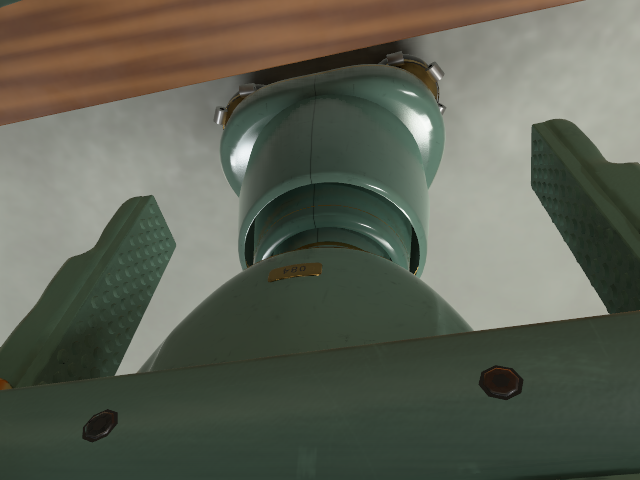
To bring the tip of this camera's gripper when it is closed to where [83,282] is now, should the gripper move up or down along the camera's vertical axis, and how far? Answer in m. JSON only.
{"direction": "down", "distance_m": 0.025}

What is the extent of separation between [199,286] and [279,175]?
0.895m

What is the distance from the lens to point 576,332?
0.061 meters

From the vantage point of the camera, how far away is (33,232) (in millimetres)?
1492

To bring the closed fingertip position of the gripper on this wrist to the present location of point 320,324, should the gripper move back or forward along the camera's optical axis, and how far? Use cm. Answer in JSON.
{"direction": "forward", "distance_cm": 31.2}

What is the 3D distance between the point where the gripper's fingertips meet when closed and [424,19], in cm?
31.1

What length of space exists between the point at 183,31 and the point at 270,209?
1.303ft

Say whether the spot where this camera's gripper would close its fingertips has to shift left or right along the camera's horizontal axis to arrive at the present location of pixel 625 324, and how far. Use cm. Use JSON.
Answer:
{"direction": "right", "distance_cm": 3.1}

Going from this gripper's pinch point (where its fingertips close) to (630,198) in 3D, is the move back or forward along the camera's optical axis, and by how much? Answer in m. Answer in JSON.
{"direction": "back", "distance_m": 0.052}

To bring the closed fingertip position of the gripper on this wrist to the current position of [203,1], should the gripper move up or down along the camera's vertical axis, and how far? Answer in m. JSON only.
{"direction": "up", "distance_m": 0.176}

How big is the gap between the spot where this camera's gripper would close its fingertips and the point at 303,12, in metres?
0.306

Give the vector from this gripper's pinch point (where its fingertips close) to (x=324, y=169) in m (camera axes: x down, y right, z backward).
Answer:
(-0.090, 0.001, -0.600)

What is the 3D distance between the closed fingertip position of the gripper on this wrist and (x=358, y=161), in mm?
632

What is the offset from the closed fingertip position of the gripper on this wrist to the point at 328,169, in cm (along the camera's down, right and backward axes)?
(-9.0, 0.7, -59.9)

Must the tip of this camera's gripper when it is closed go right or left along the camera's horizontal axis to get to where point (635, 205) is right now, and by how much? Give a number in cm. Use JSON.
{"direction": "right", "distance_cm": 5.6}

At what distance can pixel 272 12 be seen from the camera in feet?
1.338

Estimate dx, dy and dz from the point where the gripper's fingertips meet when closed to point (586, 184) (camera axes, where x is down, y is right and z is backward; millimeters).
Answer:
(3, 52, 44)

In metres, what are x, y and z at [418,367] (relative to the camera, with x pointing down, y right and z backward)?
(0.016, 0.012, -0.062)

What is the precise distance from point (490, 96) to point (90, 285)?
1.225 m

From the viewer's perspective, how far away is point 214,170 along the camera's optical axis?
53.01 inches
